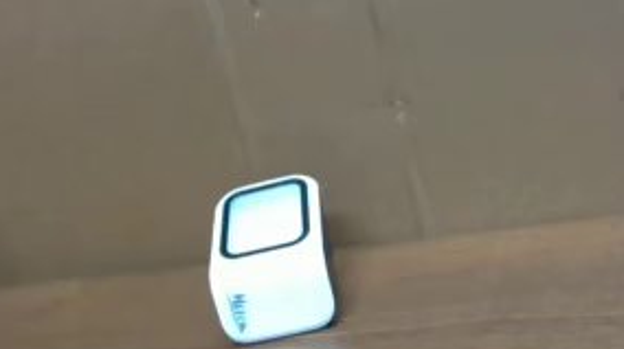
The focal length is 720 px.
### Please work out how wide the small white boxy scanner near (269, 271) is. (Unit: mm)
Just about 91 millimeters.

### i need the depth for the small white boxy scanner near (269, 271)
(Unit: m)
Around 0.530 meters.

